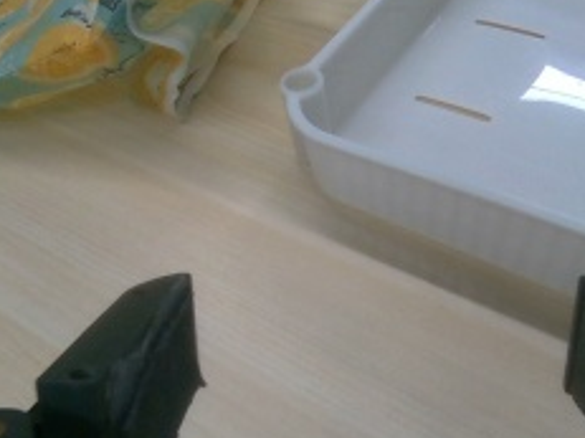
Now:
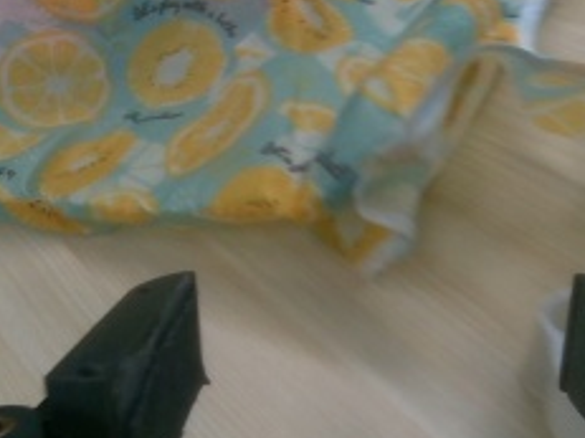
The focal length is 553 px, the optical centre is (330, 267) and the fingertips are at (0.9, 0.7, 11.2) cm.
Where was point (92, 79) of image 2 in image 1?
out of view
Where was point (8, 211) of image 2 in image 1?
out of view
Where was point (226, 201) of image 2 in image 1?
[38, 56]
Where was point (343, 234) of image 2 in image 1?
[150, 85]
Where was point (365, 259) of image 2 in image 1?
[167, 95]
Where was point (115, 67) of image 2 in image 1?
out of view
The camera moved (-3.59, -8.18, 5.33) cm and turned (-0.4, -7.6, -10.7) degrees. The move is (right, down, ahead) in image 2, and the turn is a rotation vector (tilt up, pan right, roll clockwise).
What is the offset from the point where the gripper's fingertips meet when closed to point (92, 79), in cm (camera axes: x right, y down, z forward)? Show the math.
Match in image 1: out of view, so can't triangulate
Depth by eye ≈ 24.3 cm
Right of the camera = (x − centre x) × depth / focal length = (92 − 330) × 24.3 / 553 = -10.5 cm
Down from the camera = (y − centre y) × depth / focal length = (79 − 267) × 24.3 / 553 = -8.3 cm
Offset = (right, down, depth) − fingertips = (-10.5, -8.3, 24.3) − (0.9, 0.7, 11.2) = (-11.4, -9.0, 13.1) cm
Between the fingers? no
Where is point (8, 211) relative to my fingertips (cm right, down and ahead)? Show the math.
Match in image 1: out of view, so can't triangulate
Depth by eye ≈ 22.8 cm
Right of the camera = (x − centre x) × depth / focal length = (8 − 330) × 22.8 / 553 = -13.3 cm
Down from the camera = (y − centre y) × depth / focal length = (211 − 267) × 22.8 / 553 = -2.3 cm
Offset = (right, down, depth) − fingertips = (-13.3, -2.3, 22.8) − (0.9, 0.7, 11.2) = (-14.2, -3.0, 11.6) cm
Between the fingers? no
